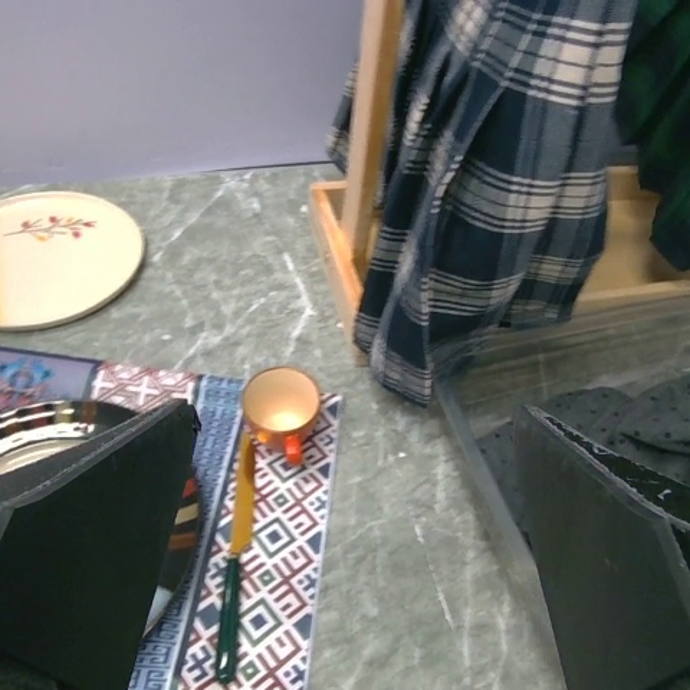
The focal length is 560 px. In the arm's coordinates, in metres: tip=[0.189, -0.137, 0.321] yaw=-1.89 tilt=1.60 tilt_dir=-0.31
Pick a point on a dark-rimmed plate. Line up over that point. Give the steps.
Dark-rimmed plate: at (20, 437)
Spot straight below the gripper: (294, 668)
Error right in the image: about -0.235 m
Error up in the image: about 0.150 m
Image right, in the arm's axes = (cos(yaw), sin(yaw)) = (cos(-1.89), sin(-1.89)) = (-0.314, -0.949)
Image up, in the arm's axes = (-sin(yaw), cos(yaw)) = (0.949, -0.314)
Move = error right * image right + error up * image up = -0.235 * (-0.314, -0.949) + 0.150 * (0.949, -0.314) = (0.216, 0.176) m
New position = tip + move = (0.189, -0.137) + (0.216, 0.176) = (0.405, 0.039) m
Distance to move = sqrt(0.216^2 + 0.176^2) = 0.279 m
Already lined up (within 0.02 m)? 0.279 >= 0.02, so no
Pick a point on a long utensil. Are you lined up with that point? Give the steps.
Long utensil: at (240, 531)
Spot straight below the gripper: (294, 668)
Error right in the image: about -0.052 m
Error up in the image: about 0.092 m
Image right, in the arm's axes = (cos(yaw), sin(yaw)) = (cos(-1.89), sin(-1.89)) = (-0.314, -0.949)
Image up, in the arm's axes = (-sin(yaw), cos(yaw)) = (0.949, -0.314)
Move = error right * image right + error up * image up = -0.052 * (-0.314, -0.949) + 0.092 * (0.949, -0.314) = (0.104, 0.020) m
New position = tip + move = (0.189, -0.137) + (0.104, 0.020) = (0.293, -0.117) m
Distance to move = sqrt(0.104^2 + 0.020^2) = 0.106 m
Lined up (within 0.02 m)? 0.106 >= 0.02, so no
